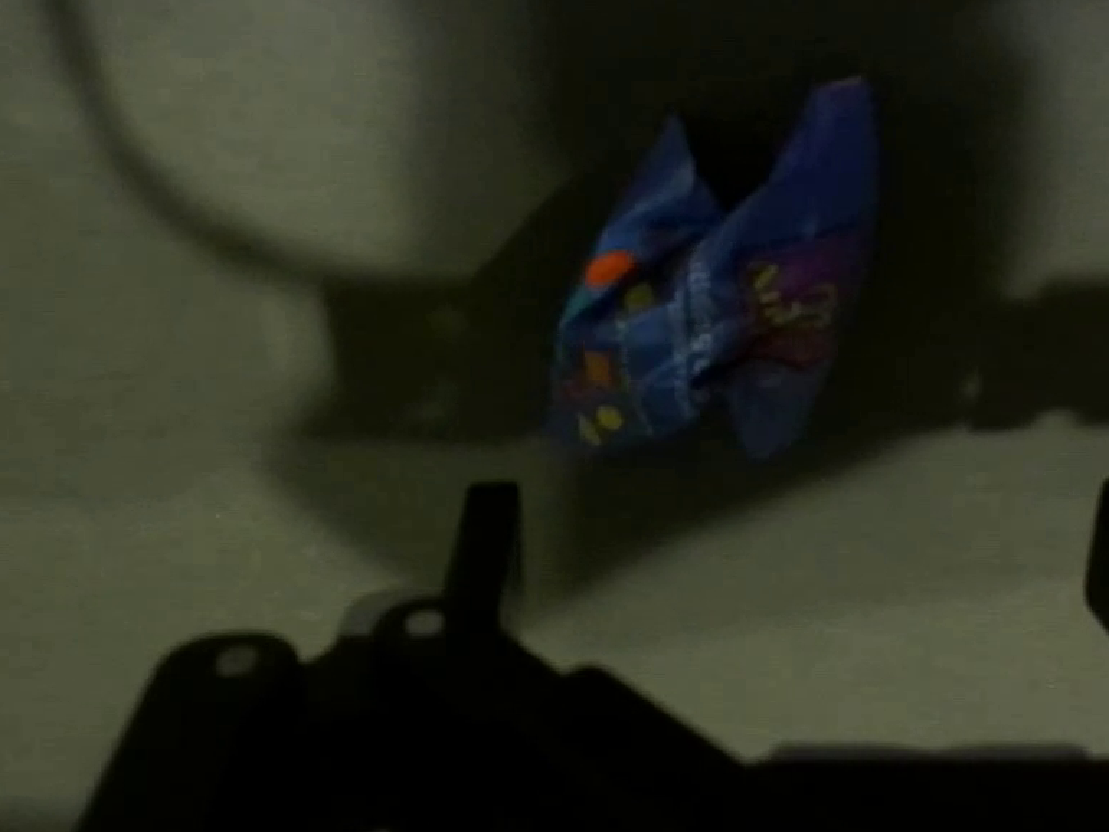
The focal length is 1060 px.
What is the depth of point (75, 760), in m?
0.29
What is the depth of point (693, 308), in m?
0.16
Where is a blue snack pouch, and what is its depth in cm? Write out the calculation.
Position in the image: (713, 297)
Edge pixels: (610, 223), (847, 311)
Size in the image = √((847 - 610)² + (311 - 223)²) = 253 px
Physical size ≈ 4.0 cm
Depth = focal length · physical size / size in the image = 1060 · 4.0 / 253 = 16.8 cm
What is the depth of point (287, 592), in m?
0.25
